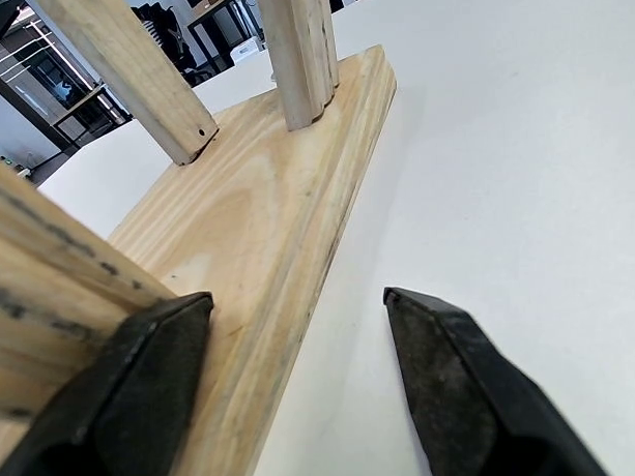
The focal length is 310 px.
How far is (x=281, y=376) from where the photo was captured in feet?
0.328

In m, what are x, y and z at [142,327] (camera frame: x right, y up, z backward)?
(-0.037, -0.019, -0.064)

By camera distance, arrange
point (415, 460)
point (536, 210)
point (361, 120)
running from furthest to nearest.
point (361, 120) > point (536, 210) > point (415, 460)

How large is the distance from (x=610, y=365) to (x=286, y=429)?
8.6 cm

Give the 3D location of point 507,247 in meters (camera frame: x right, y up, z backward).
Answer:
(0.062, -0.004, -0.106)

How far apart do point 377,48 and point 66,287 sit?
20.8 centimetres

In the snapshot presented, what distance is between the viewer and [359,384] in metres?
0.092

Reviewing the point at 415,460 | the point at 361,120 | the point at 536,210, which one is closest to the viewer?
the point at 415,460

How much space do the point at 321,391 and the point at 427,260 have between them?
2.31 inches

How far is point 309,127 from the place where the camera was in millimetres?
171

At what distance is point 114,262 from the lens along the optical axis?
7.6 centimetres

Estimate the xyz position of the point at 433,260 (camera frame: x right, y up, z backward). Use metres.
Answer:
(0.041, -0.008, -0.113)

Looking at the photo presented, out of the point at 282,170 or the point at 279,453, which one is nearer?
the point at 279,453

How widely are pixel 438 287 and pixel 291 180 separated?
73 mm

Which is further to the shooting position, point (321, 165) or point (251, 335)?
point (321, 165)

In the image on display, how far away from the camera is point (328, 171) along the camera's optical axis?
0.134 m

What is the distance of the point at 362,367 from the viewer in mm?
95

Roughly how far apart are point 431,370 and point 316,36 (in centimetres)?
16.3

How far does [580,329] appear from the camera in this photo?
0.083 meters

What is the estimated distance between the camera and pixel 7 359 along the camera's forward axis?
0.191ft

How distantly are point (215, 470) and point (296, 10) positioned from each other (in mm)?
180

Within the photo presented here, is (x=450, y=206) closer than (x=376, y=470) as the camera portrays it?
No

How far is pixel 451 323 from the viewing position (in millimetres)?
68
